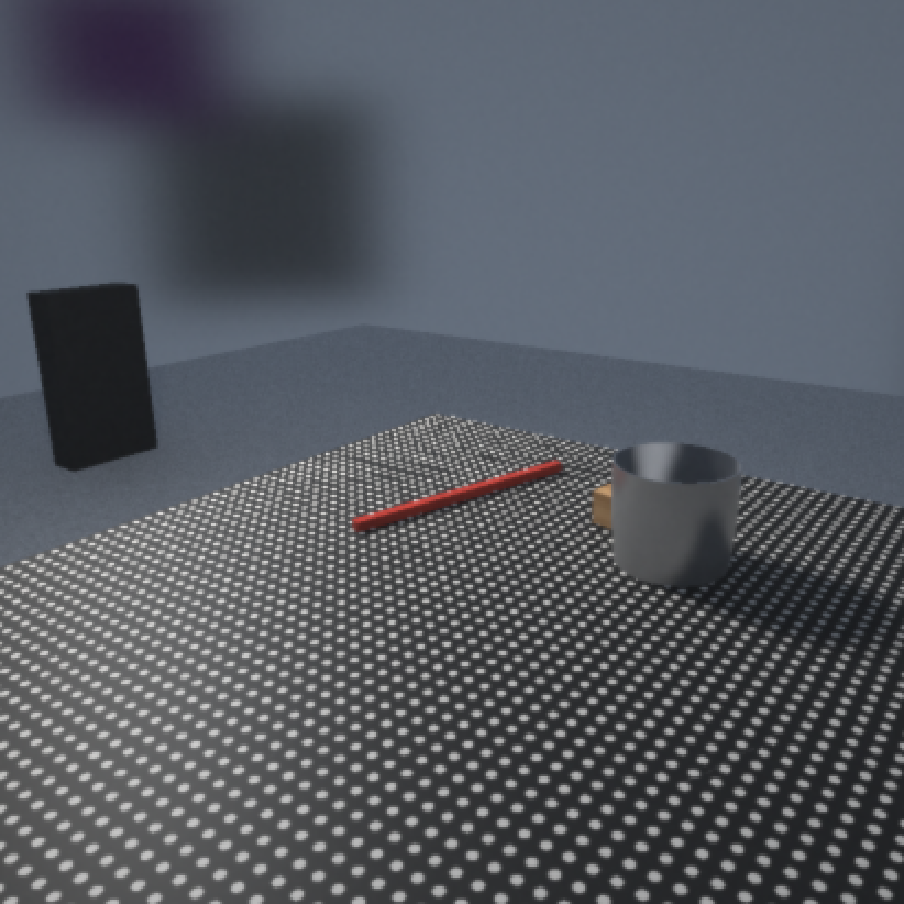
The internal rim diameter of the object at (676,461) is 3.2 inches.
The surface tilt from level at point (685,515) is 89°.
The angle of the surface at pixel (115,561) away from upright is 90°.
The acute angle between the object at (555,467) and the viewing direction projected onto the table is 54°.
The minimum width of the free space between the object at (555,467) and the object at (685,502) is 5.3 inches.
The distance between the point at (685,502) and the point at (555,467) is 9.0 inches.
